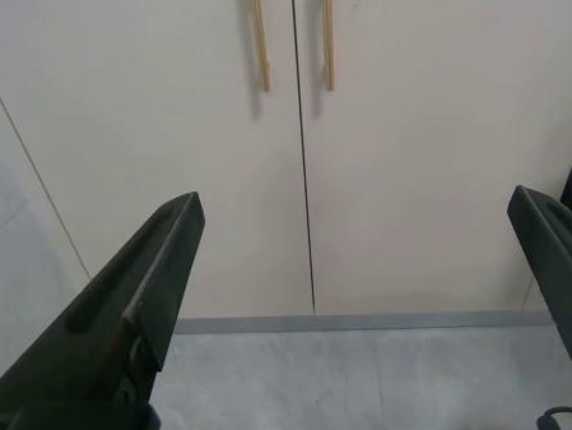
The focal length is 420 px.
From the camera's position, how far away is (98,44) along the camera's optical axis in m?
0.539

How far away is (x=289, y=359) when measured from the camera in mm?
845

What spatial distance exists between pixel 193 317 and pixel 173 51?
0.489 m

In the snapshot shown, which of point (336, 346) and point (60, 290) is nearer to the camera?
point (60, 290)

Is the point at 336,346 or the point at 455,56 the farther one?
the point at 336,346

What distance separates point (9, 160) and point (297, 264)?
460mm

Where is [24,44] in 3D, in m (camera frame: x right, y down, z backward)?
(-0.320, -0.211, -0.548)

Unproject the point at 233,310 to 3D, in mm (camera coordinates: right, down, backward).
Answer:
(-98, 182, -804)

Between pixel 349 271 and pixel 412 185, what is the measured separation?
0.646ft

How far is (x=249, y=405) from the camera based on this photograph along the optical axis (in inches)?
30.70

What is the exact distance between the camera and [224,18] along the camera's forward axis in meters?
0.507

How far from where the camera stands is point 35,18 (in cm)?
53.0

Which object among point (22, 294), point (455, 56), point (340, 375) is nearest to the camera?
point (455, 56)

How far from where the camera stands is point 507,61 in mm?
504

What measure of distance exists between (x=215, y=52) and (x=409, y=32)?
239mm

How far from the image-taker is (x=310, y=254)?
71.4cm

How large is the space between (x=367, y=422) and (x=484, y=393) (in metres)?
0.230

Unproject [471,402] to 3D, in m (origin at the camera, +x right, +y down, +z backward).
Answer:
(0.344, 0.347, -0.733)

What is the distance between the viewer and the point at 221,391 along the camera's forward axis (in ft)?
2.653

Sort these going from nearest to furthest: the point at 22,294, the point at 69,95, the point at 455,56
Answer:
the point at 455,56 → the point at 69,95 → the point at 22,294

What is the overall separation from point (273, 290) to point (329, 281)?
104 millimetres

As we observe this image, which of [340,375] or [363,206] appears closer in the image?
[363,206]

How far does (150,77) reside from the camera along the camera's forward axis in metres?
0.557
